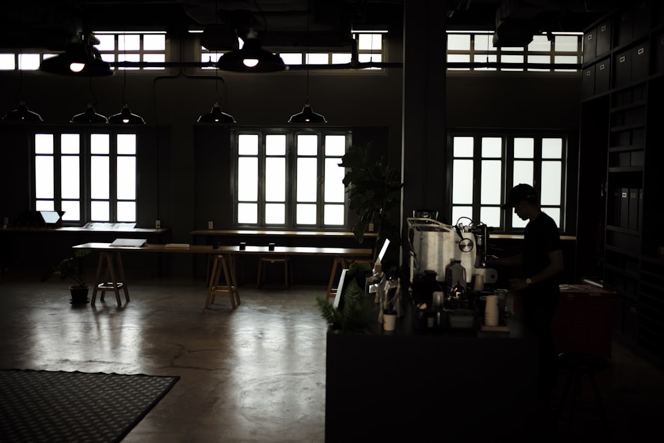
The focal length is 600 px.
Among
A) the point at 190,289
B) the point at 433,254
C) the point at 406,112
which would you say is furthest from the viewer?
the point at 190,289

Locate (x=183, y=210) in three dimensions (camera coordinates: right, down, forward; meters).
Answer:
(-2.73, -0.20, 11.03)

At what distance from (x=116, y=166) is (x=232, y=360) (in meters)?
6.60

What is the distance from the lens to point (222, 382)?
5.35 m

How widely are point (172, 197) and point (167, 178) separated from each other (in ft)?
1.30

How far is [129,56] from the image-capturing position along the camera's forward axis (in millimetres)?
11234

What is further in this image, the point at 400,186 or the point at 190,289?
the point at 190,289

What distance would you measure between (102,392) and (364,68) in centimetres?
731

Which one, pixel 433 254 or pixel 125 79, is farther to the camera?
pixel 125 79

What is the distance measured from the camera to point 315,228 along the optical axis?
11.2 metres

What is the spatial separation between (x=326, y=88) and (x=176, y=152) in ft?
9.71

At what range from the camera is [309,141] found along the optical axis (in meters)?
11.1

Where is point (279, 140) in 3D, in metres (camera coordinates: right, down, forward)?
(-0.98, -1.50, 11.13)

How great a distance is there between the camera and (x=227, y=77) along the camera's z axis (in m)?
10.9

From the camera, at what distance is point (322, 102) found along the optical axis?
35.2 feet

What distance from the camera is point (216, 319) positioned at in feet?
25.8

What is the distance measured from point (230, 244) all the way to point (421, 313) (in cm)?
768

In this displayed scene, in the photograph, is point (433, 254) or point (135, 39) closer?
point (433, 254)

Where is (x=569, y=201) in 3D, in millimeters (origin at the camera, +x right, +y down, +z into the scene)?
(4239, -356, 10727)

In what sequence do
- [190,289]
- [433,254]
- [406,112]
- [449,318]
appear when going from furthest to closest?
[190,289] > [406,112] > [433,254] > [449,318]

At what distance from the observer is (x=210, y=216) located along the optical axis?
36.6 feet

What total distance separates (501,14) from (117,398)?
631cm

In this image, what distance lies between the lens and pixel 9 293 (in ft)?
30.6
